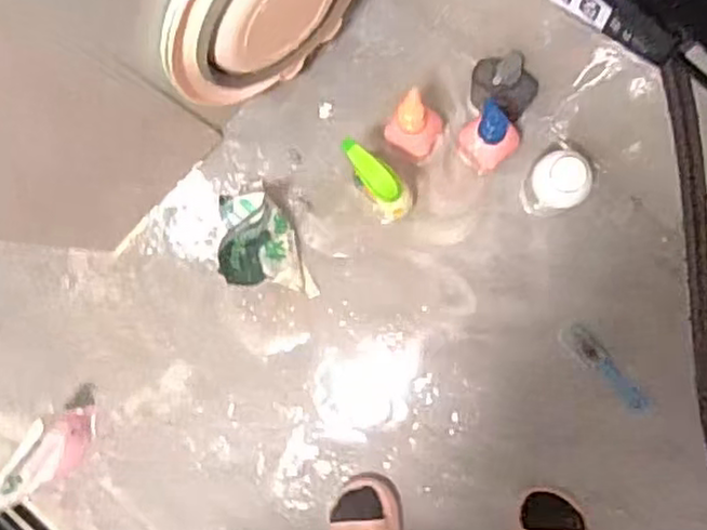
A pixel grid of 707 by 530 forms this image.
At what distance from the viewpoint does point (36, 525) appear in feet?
3.741

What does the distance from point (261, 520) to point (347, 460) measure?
0.162 m

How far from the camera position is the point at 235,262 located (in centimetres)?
102.0

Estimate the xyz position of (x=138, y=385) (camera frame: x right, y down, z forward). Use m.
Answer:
(-0.326, 0.183, 1.143)

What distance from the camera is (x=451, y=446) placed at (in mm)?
1087

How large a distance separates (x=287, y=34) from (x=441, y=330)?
46.9cm

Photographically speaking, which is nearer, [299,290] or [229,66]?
[229,66]

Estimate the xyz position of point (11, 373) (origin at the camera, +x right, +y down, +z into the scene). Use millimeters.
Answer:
(-530, 168, 1165)

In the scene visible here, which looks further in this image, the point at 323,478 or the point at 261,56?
the point at 323,478

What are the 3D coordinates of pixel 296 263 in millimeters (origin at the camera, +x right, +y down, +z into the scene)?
(-84, -2, 1107)

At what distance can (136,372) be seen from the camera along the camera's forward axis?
1.146m

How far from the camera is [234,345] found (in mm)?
1127

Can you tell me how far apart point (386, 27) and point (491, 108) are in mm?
241

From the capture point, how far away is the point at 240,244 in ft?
3.335

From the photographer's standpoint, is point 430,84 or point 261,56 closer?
point 261,56

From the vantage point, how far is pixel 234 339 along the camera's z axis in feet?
3.697

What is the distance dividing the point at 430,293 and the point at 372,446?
0.783 ft

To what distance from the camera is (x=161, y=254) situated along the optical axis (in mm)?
1136

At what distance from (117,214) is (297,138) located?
0.297m

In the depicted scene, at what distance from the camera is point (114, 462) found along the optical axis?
3.756 ft

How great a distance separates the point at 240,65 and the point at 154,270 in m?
0.391
